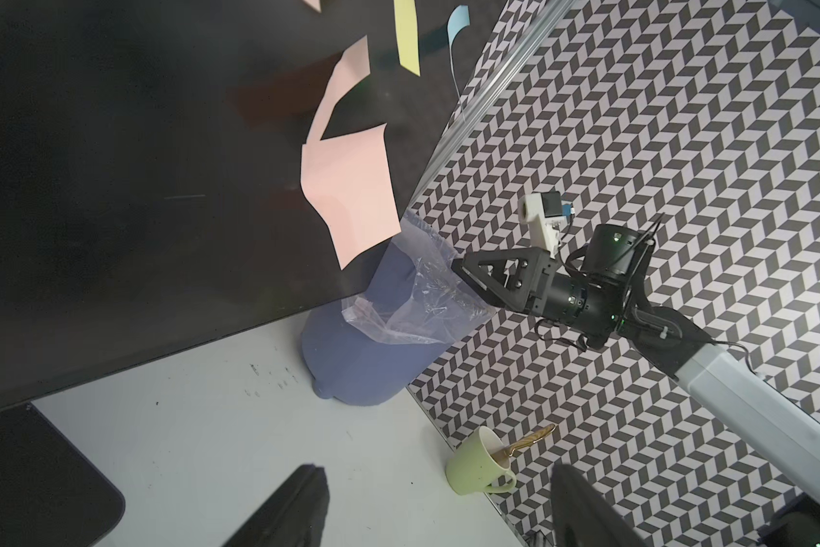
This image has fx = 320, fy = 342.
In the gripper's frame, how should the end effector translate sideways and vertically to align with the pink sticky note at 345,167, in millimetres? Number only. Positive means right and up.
(-45, 56)
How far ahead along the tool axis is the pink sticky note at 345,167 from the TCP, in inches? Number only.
6.3
